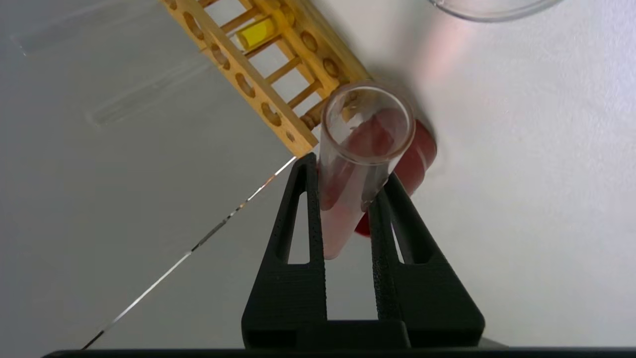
Input: Find the depth of the surface at x=306, y=30. (in m) Answer in a sentence.
Output: It's about 0.273 m away.
Input: what depth is the surface at x=532, y=56 at
(in m) Answer in a sentence.
Output: It's 0.179 m away.
Input: How far off is the surface at x=477, y=280 from whoever took this picture, in m? Tell me briefly.
Output: Maybe 0.388 m.
